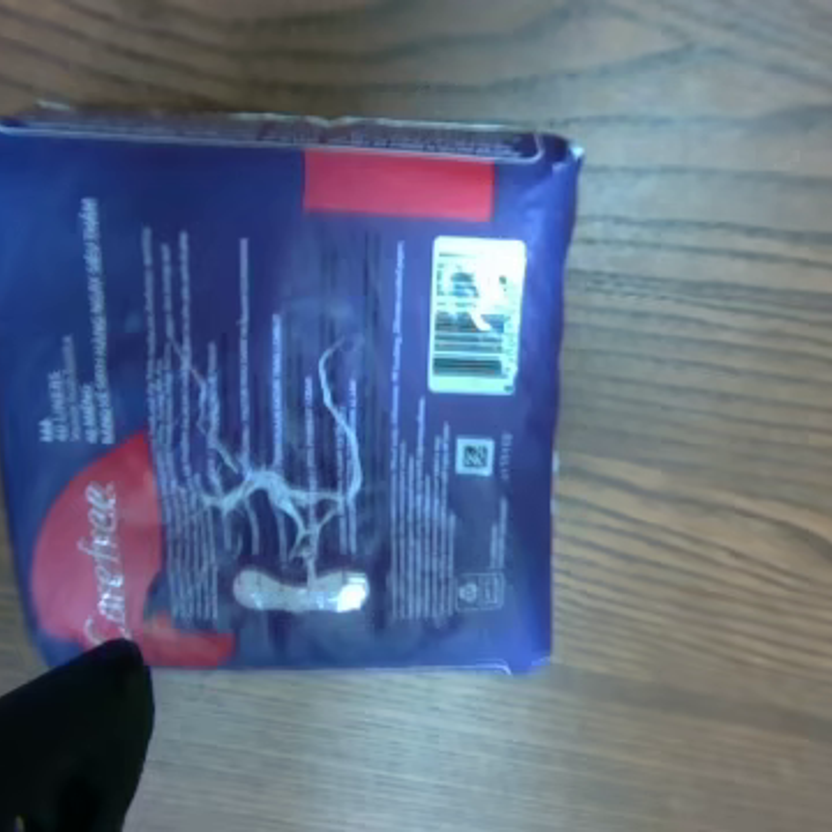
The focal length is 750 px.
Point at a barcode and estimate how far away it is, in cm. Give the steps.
Location: (479, 264)
Edge pixels: (472, 391), (480, 239)
Size in pixels = √((480 - 472)² + (391 - 239)²) = 152 px
Real size ≈ 3.2 cm
Distance from the camera = focal length × real size / size in pixels = 750 × 3.2 / 152 = 15.8 cm
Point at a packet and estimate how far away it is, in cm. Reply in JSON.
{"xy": [273, 278], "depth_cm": 14.9}
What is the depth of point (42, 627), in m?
0.17
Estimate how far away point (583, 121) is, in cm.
20.5
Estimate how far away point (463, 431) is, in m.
0.16
